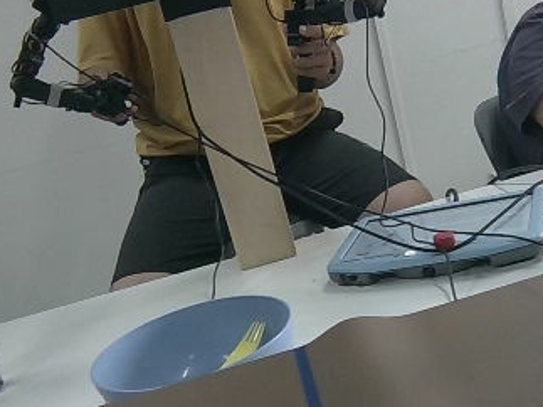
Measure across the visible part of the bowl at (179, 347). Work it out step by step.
Physical size ≈ 19.6 cm
Edges: (91, 373), (290, 311)
Size in pixels = √((290 − 91)² + (373 − 311)²) = 208 px
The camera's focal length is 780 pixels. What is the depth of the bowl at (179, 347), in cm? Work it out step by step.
Depth = focal length × physical size ÷ size in pixels = 780 × 19.6 ÷ 208 = 73.5 cm
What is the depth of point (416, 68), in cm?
251.9
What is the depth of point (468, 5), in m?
2.500
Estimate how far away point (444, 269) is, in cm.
100.1
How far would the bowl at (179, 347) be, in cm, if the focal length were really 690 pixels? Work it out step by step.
Depth = focal length × physical size ÷ size in pixels = 690 × 19.6 ÷ 208 = 65.0 cm
